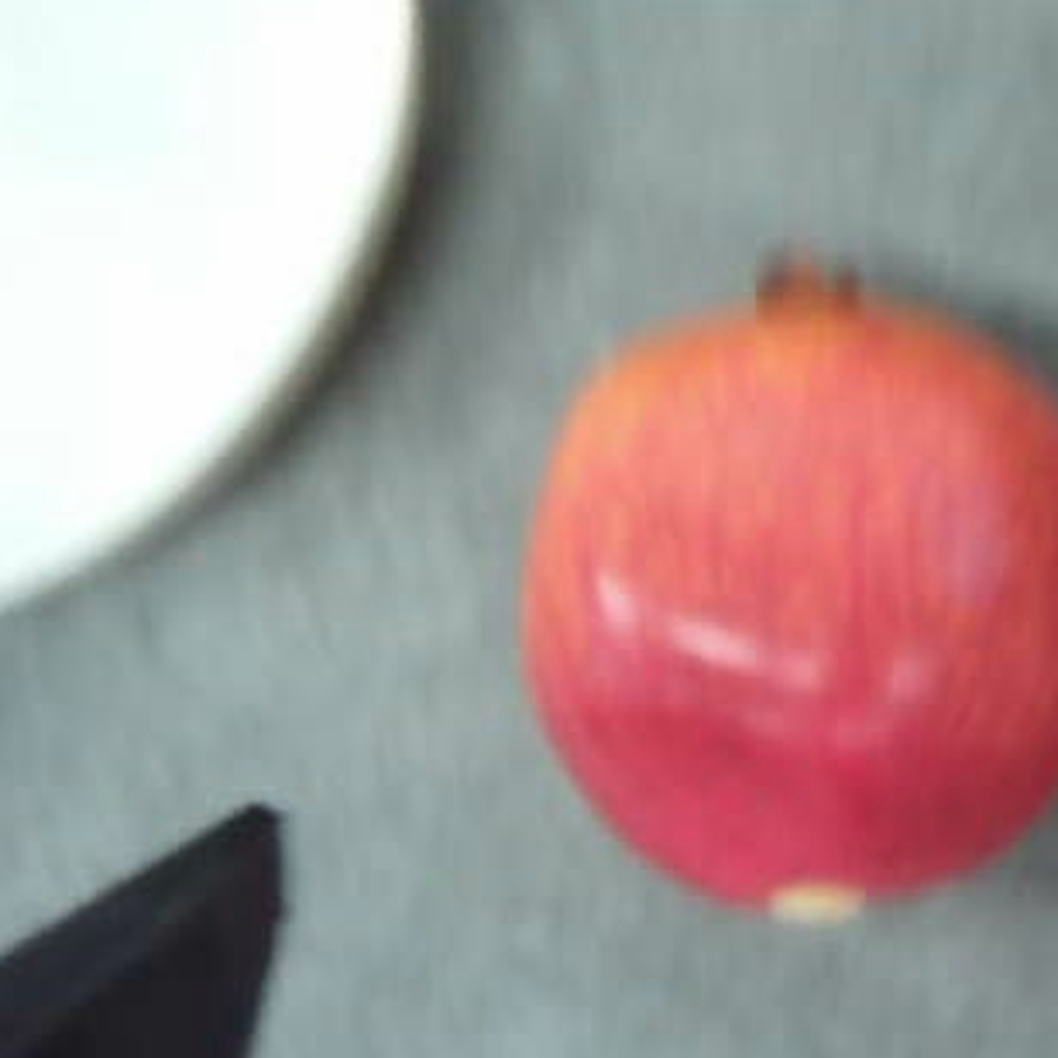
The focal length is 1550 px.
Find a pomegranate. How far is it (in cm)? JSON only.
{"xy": [819, 571], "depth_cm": 16.8}
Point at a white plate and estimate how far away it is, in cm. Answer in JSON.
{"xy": [8, 125], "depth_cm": 32.8}
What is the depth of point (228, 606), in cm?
27.9
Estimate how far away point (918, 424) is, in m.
0.172
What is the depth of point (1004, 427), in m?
0.175
